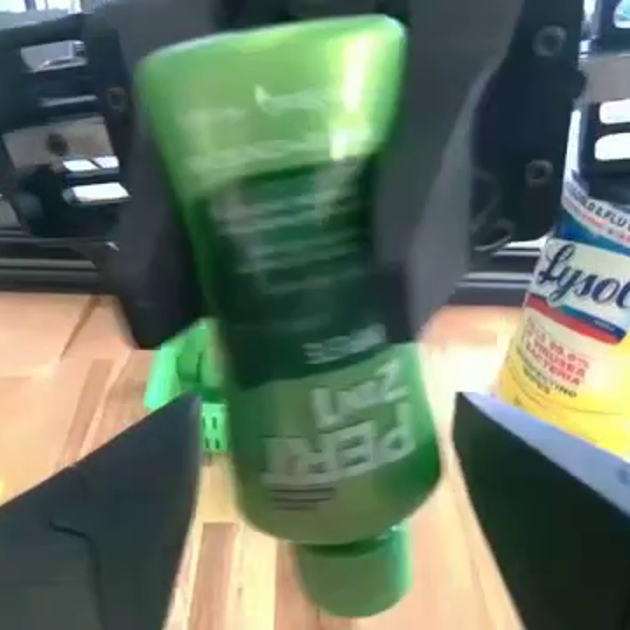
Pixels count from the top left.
Per the wrist feed, pointing the jaws at the bottle at x=300, y=298 needs a move up.
Centering the tool tip on the bottle at x=300, y=298 calls for a sideways translation of 8 millimetres to the left.
Measured from the camera, the bottle at x=300, y=298 is 88 millimetres away.
